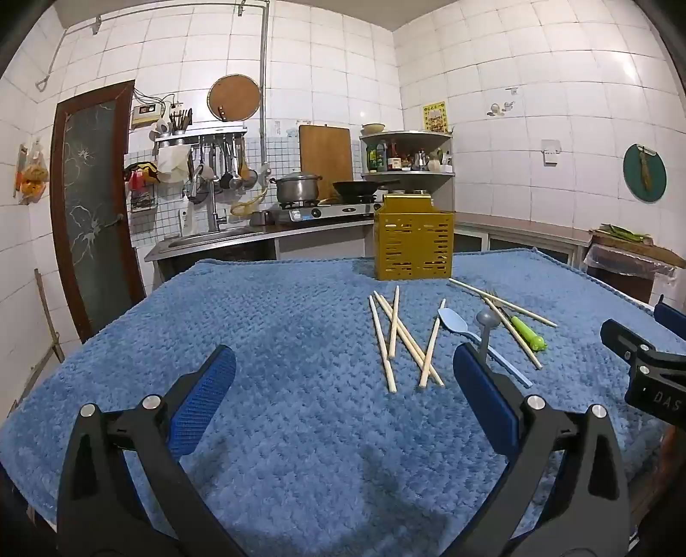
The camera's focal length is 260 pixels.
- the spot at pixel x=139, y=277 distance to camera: 4 ft
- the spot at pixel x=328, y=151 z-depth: 6 ft
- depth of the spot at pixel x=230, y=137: 5 ft
